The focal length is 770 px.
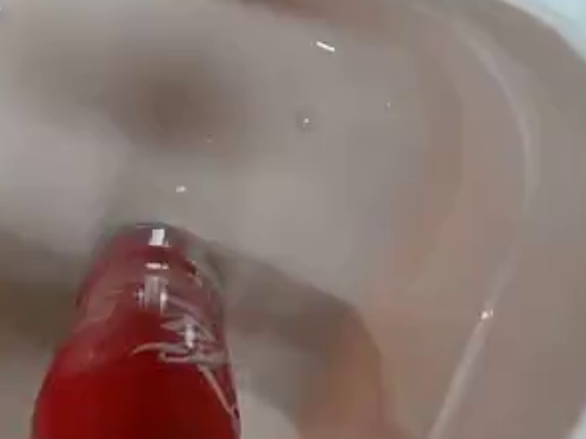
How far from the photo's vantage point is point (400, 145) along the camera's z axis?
0.265m

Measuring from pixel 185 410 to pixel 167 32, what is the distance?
14.1 centimetres

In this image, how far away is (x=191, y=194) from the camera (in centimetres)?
27.1

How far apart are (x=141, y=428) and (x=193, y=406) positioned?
0.015 m

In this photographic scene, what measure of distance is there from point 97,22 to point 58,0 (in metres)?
0.015

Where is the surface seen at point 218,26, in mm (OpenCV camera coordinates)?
(-25, -64, 254)

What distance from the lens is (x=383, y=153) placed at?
26.7cm

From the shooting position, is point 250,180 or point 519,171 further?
point 250,180

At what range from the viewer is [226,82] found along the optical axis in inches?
10.22

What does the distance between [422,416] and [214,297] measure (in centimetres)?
7.6

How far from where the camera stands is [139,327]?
184 mm

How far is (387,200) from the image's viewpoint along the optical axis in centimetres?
27.0

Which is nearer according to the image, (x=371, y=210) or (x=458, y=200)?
(x=458, y=200)

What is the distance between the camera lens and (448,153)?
0.250 meters

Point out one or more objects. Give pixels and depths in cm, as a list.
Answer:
- Coca-Cola bottle (127, 390): 15.9 cm

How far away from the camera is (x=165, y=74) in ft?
0.848

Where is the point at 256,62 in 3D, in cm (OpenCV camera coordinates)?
(-1.3, -5.3, 25.8)

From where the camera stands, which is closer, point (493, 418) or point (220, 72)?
point (493, 418)
